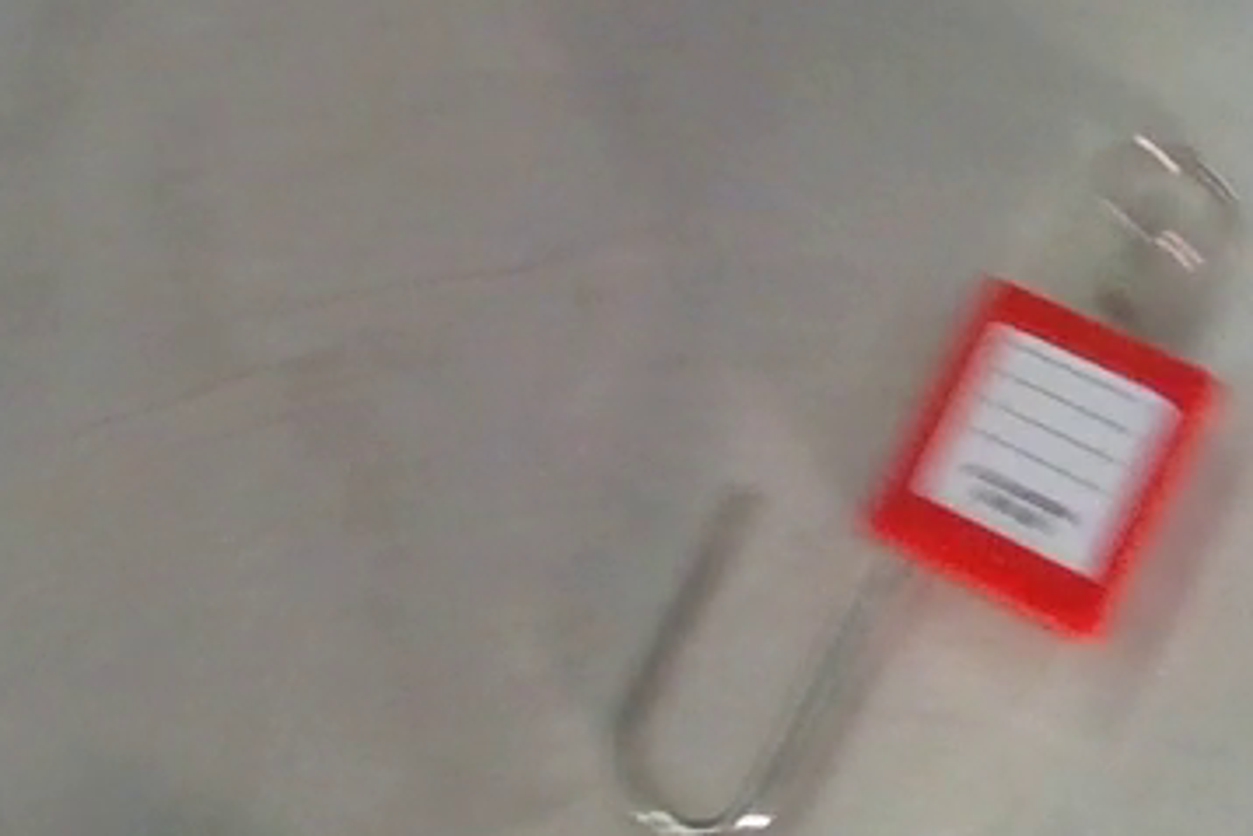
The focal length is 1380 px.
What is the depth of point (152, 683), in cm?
24.9
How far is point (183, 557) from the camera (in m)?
0.253
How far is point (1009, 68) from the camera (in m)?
0.248
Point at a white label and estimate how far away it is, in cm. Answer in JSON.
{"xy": [1051, 438], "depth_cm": 21.2}
